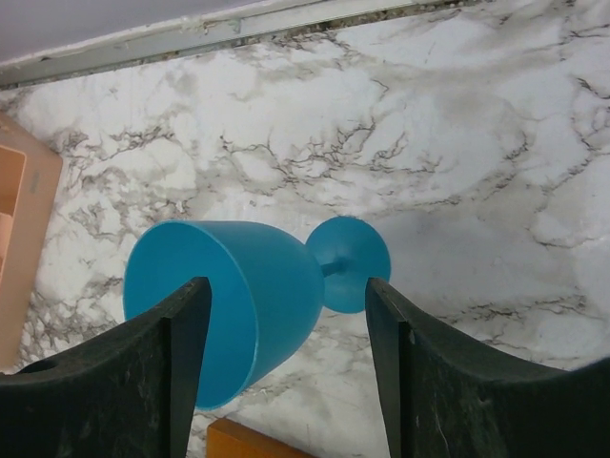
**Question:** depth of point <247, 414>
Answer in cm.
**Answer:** Around 38.0 centimeters.

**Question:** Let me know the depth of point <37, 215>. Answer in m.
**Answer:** Around 0.514 meters.

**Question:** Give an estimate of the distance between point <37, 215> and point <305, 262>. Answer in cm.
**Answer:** Around 45.5 centimeters.

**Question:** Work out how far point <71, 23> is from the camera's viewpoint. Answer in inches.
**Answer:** Around 17.1 inches.

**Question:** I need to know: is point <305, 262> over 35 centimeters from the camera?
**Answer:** No.

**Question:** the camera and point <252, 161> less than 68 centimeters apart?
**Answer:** Yes.

